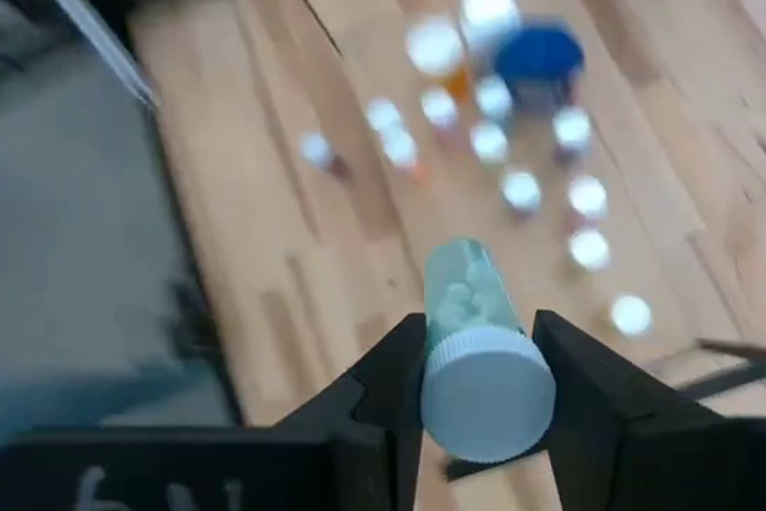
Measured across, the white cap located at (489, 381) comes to 2.4 cm.
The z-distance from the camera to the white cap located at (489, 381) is 8.5 cm.
